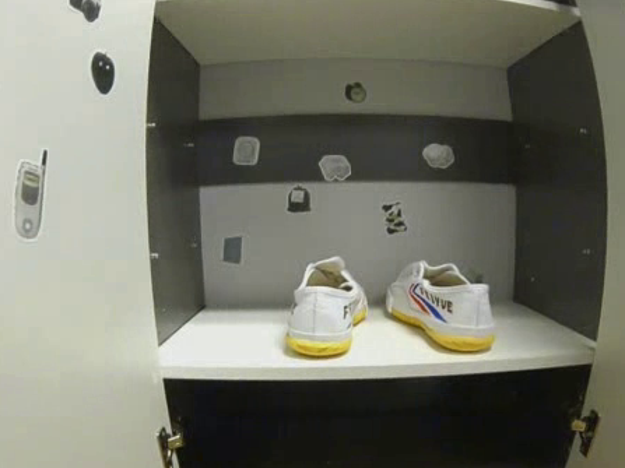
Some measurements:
What's the z-distance of the shoe cabinet at (x=362, y=14) from the camera?
=> 0.508 metres
Tell which is farther away: the surface at (x=339, y=132) or the surface at (x=436, y=23).
=> The surface at (x=339, y=132)
Report the depth value at the surface at (x=327, y=130).
=> 0.677 metres
Guess how far the surface at (x=28, y=361) is from the lens.
=> 0.205 metres
distance from camera to the surface at (x=375, y=435)?
=> 0.565 metres
Estimate how far the surface at (x=436, y=23) lies from the shoe cabinet at (x=362, y=14) in the physical scene.
=> 0.098 metres
What's the straight distance from the surface at (x=28, y=361) over to the surface at (x=339, y=132)?
=> 0.573 metres
